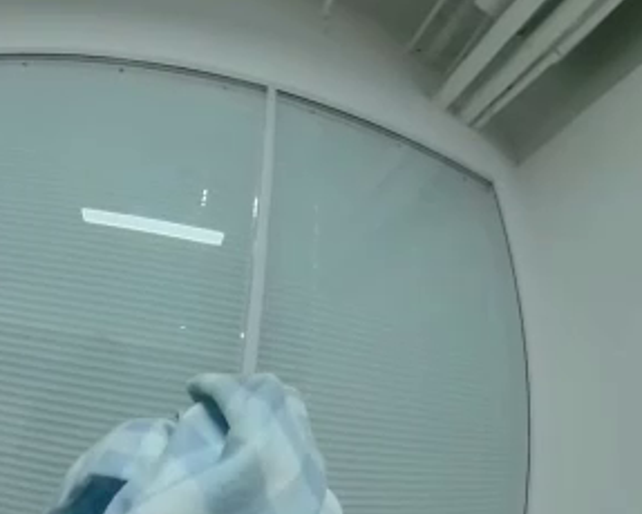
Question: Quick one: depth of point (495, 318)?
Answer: 126.0 centimetres.

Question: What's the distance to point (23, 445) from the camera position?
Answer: 43.3 centimetres.

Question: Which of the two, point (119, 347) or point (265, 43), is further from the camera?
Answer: Point (265, 43).

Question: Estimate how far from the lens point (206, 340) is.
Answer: 73.3 centimetres.

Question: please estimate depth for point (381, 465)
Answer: 79.3 centimetres.

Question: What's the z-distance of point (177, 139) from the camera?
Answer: 97.3 centimetres.

